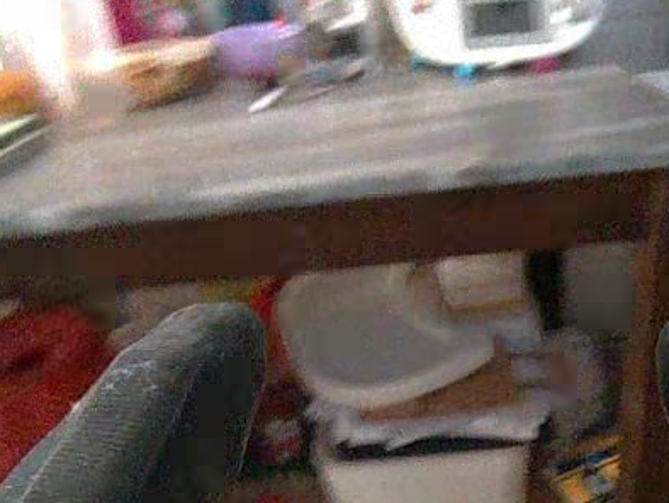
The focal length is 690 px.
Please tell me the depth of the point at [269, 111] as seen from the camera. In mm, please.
~832 millimetres
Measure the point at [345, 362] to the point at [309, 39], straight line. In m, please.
~0.506 metres
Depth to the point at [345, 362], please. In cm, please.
~104.7 centimetres
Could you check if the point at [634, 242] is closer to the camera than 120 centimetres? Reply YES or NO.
YES
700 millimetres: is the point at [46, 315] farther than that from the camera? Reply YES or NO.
YES
